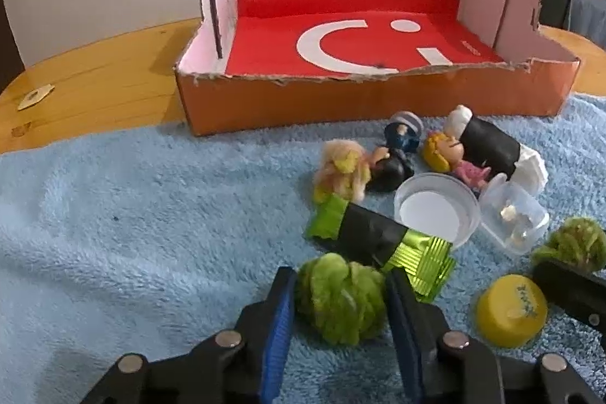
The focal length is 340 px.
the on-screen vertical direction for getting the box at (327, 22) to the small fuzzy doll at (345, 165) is down
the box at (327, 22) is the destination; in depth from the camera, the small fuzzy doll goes farther
